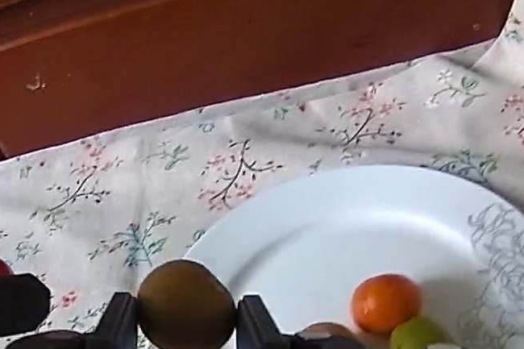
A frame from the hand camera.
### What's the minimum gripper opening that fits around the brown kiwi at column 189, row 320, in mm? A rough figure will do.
25 millimeters or so.

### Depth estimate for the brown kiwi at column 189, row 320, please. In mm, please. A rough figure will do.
Around 139 millimeters.

